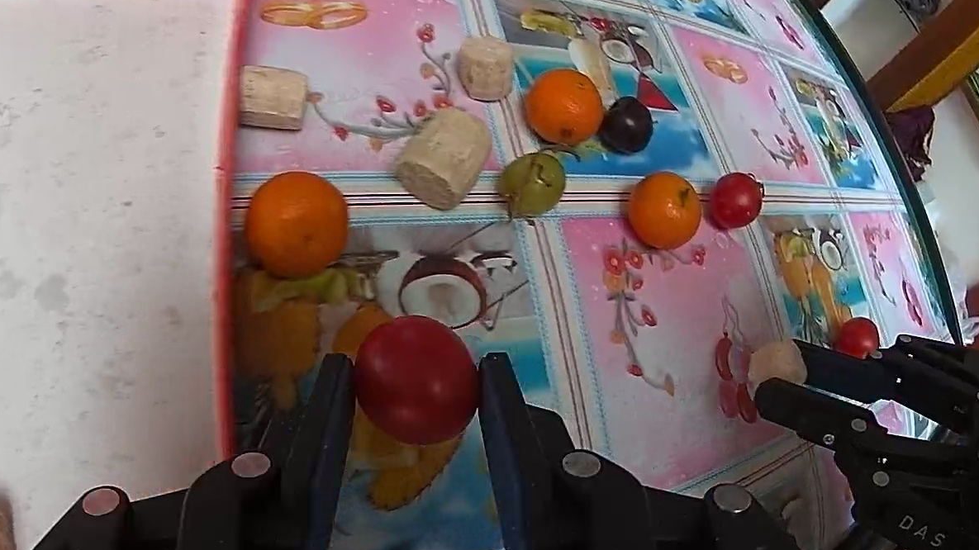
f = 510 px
Prompt: If you read the photo like a line of Hebrew text, does the orange at pixel [299, 210] come after or before the middle?
Options: before | after
Response: after

Prompt: Compared with panning left, does panning the camera right carry more or less chance of the orange at pixel [299, 210] blocking the middle of the view?
Options: more | less
Response: less

Prompt: Reading the image from its top edge downward, does the beige chunk at pixel [441, 162] come before the red tomato at pixel [414, 374]?
Options: yes | no
Response: yes

Prompt: If y grows downward from the top of the photo, does the beige chunk at pixel [441, 162] have a bigger y than the red tomato at pixel [414, 374]?
Options: yes | no
Response: no

Prompt: Cutting a taut straight cable from the camera to each object, which object, the red tomato at pixel [414, 374] or the beige chunk at pixel [441, 162], gets the longer cable?
Options: the red tomato | the beige chunk
Response: the beige chunk

